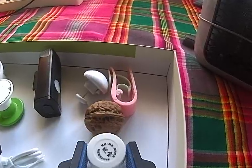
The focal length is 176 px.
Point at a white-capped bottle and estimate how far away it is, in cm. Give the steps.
Location: (106, 152)
Opposite edges: (86, 152), (125, 152)
Size in the image = 125 - 86 = 39 px
Actual size ≈ 2.5 cm
Distance from the camera = focal length · actual size / size in the image = 176 · 2.5 / 39 = 11.3 cm
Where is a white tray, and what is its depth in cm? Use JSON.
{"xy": [177, 88], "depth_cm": 13.0}
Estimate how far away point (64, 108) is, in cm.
15.7
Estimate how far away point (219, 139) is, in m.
0.132
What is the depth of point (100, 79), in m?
0.147
